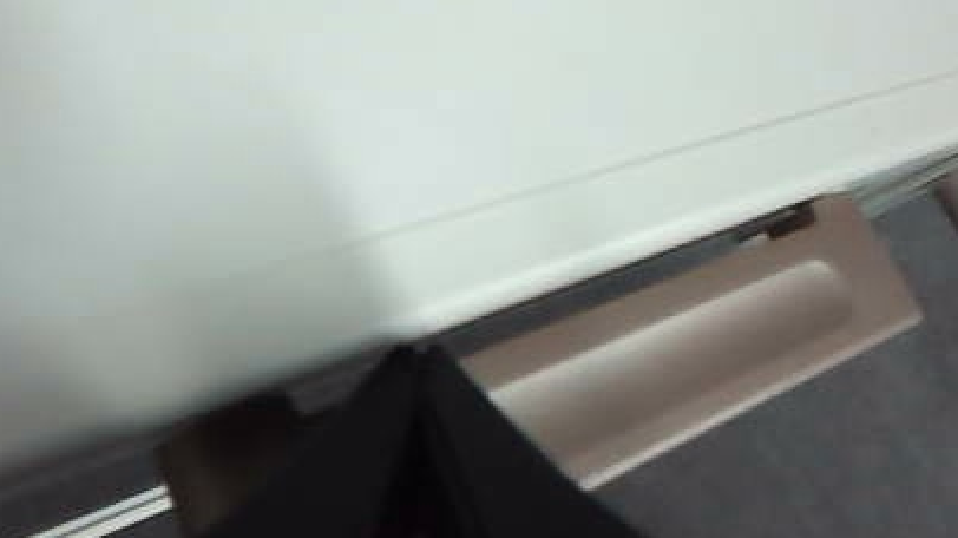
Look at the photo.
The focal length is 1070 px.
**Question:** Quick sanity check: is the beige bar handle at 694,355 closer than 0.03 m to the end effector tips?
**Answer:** nope

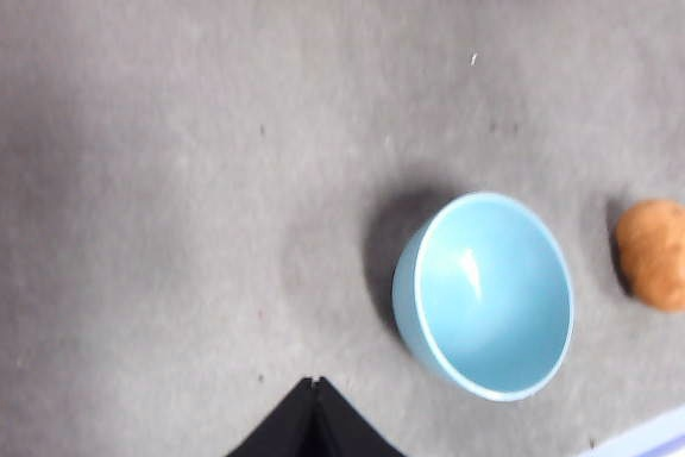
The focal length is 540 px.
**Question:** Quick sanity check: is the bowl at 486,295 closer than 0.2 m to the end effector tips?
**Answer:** nope

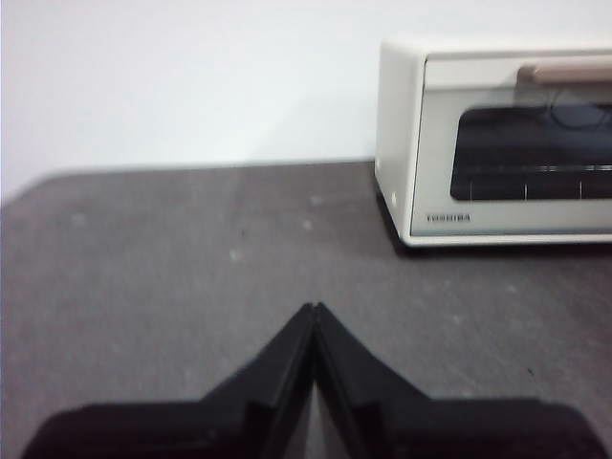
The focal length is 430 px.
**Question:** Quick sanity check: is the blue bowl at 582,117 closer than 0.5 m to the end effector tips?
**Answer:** yep

